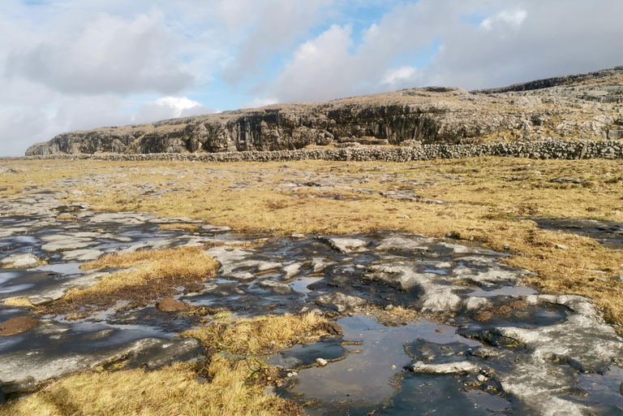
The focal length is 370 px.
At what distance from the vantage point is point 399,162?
51156mm

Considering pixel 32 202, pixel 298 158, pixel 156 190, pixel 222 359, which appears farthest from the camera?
pixel 298 158

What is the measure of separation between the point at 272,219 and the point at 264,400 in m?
17.1

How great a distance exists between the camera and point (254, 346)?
8258 millimetres

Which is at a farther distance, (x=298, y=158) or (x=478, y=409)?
(x=298, y=158)

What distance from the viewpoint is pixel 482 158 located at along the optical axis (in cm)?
4431

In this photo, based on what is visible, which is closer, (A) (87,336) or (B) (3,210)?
(A) (87,336)

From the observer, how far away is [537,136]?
156 ft

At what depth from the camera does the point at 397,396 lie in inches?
260

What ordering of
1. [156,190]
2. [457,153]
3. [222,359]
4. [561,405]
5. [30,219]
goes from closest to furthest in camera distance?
[561,405] < [222,359] < [30,219] < [156,190] < [457,153]

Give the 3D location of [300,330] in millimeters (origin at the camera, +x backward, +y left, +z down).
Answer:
(-9156, 272, 3028)

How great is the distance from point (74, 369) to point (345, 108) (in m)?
66.6

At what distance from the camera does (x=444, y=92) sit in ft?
246

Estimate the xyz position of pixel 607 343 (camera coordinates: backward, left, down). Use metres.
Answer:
(-7.70, -6.16, 2.82)

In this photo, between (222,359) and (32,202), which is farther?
(32,202)

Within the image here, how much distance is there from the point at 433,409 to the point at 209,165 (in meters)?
61.7

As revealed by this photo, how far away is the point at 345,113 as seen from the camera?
225 ft

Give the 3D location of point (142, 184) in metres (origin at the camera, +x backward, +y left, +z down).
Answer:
(-41.38, 18.96, -2.59)

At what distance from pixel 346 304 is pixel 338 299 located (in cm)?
35

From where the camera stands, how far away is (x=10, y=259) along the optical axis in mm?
15227

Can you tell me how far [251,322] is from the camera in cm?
927

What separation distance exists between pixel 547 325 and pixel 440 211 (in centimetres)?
1518

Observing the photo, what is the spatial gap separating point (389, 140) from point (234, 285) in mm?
54039
